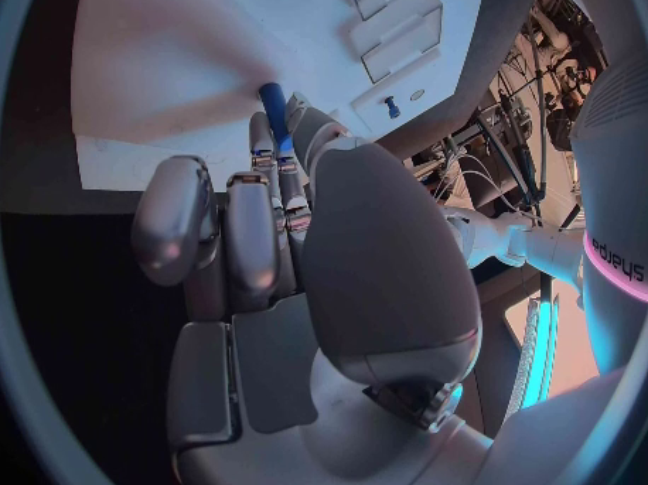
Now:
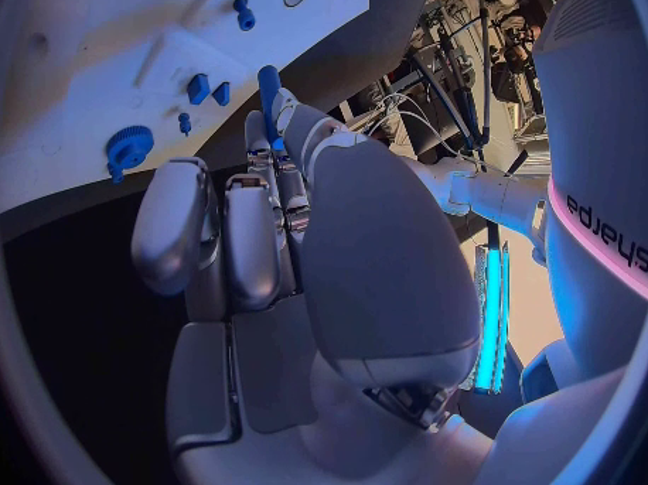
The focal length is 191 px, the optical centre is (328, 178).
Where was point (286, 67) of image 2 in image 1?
[390, 131]
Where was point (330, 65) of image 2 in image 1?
[417, 129]
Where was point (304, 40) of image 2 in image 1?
[409, 114]
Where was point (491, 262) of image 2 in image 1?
[542, 314]
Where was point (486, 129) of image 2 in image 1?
[542, 184]
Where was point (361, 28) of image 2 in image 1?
[445, 103]
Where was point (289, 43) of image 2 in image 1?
[400, 116]
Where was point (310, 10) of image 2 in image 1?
[420, 97]
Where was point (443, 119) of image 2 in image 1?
[502, 173]
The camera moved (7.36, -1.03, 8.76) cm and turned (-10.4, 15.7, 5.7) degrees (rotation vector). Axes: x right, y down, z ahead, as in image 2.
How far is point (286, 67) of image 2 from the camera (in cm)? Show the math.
Match in image 1: (390, 131)
Lens distortion: too large to triangulate
Estimated depth ≈ 26.5 cm
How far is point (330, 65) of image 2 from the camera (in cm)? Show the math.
Match in image 1: (417, 129)
Lens distortion: too large to triangulate
Estimated depth ≈ 34.2 cm
